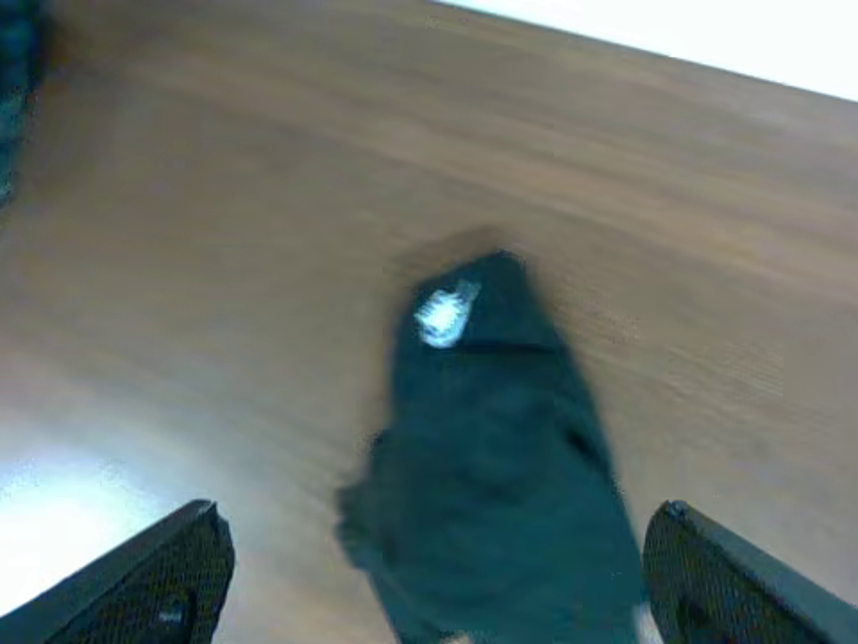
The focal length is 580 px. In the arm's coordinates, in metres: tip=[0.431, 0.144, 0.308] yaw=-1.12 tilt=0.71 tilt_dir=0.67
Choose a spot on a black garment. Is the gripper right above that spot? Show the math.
Black garment: at (485, 533)
Spot straight below the gripper: (517, 494)
Gap right in the image ≈ -0.018 m
Gap up in the image ≈ -0.022 m
Image right, in the arm's axes = (cos(yaw), sin(yaw)) = (cos(-1.12), sin(-1.12)) = (0.436, -0.900)
Image up, in the arm's axes = (-sin(yaw), cos(yaw)) = (0.900, 0.436)
Move = gap right * image right + gap up * image up = -0.018 * (0.436, -0.900) + (-0.022) * (0.900, 0.436) = (-0.028, 0.007) m
New position = tip + move = (0.431, 0.144) + (-0.028, 0.007) = (0.403, 0.151) m
Length of the move = sqrt((-0.028)^2 + 0.007^2) = 0.029 m
Lined up (within 0.02 m)? 0.029 >= 0.02, so no
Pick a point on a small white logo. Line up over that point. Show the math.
Small white logo: at (445, 312)
Spot straight below the gripper: (517, 494)
Gap right in the image ≈ -0.044 m
Gap up in the image ≈ 0.114 m
Image right, in the arm's axes = (cos(yaw), sin(yaw)) = (cos(-1.12), sin(-1.12)) = (0.436, -0.900)
Image up, in the arm's axes = (-sin(yaw), cos(yaw)) = (0.900, 0.436)
Move = gap right * image right + gap up * image up = -0.044 * (0.436, -0.900) + 0.114 * (0.900, 0.436) = (0.083, 0.089) m
New position = tip + move = (0.431, 0.144) + (0.083, 0.089) = (0.514, 0.233) m
Length of the move = sqrt(0.083^2 + 0.089^2) = 0.122 m
Lined up already (within 0.02 m)? 0.122 >= 0.02, so no
